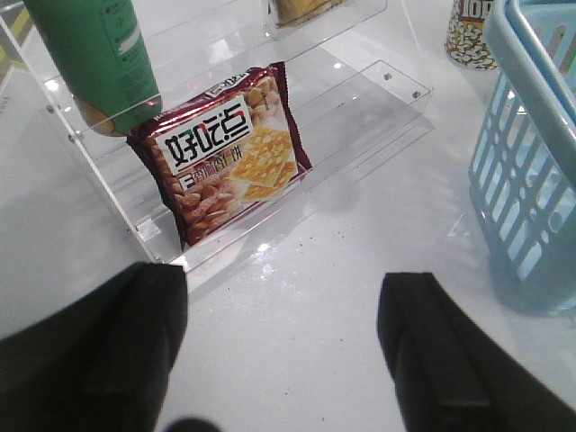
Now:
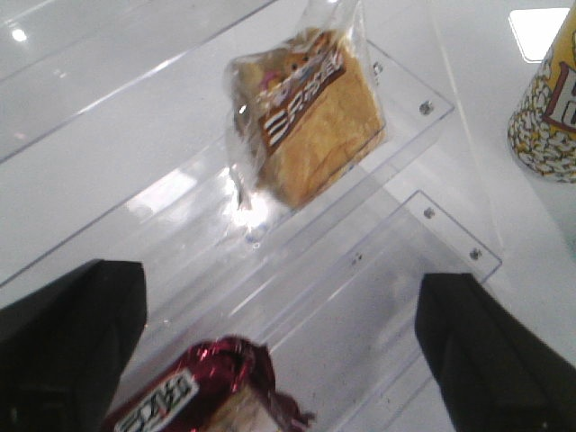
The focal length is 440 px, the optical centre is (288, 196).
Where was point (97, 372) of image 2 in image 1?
on the gripper
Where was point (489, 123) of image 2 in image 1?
[432, 40]
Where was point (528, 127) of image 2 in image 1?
[453, 30]
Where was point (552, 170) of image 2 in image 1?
[470, 58]
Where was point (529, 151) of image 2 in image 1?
[456, 48]
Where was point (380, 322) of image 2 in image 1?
[354, 136]
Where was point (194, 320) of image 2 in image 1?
hidden
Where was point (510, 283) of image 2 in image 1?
[441, 117]
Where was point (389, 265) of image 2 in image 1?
[361, 110]
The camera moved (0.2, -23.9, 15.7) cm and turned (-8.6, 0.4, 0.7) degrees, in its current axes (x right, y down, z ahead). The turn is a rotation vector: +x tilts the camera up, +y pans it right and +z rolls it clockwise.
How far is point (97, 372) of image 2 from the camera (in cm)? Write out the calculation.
Same point in image 1: it moves with the camera, so can't triangulate
Estimated depth ≈ 7.6 cm
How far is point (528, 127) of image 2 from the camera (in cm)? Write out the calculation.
Same point in image 1: (453, 30)
Lens distortion: small
With the camera's turn undone = (453, 30) rotated by (8.6, -0.4, -0.7) degrees = (459, -52)
Shift in y = -52 - 127 = -179 px
Pixels from centre = -52 - 196 = -248 px
Depth = (focal length · move down - pixels from centre · move ahead) / shift = (440 · (-23.9) - (-248) · 15.7) / (-179) = (-10516 - (-3893.6)) / (-179) = -6622.4 / (-179) = 37.0 cm
